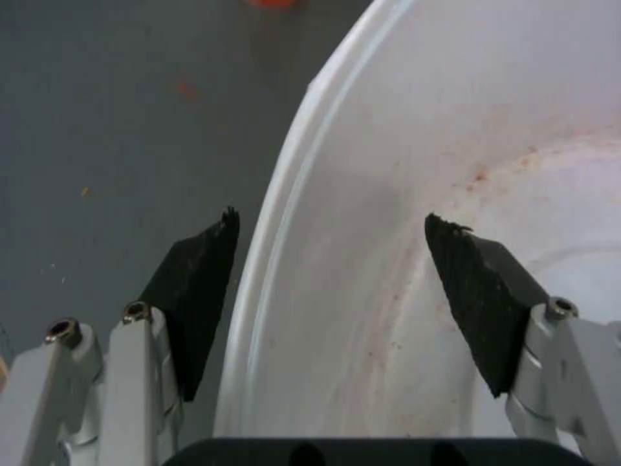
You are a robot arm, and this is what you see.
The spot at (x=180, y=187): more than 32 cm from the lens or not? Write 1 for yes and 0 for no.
0
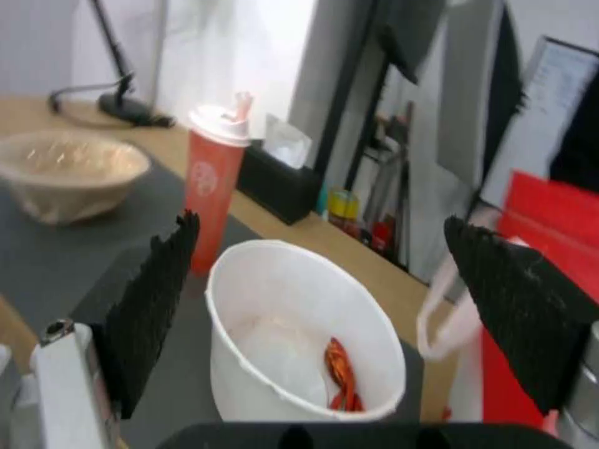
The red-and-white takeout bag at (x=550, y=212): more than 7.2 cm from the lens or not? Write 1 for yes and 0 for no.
1
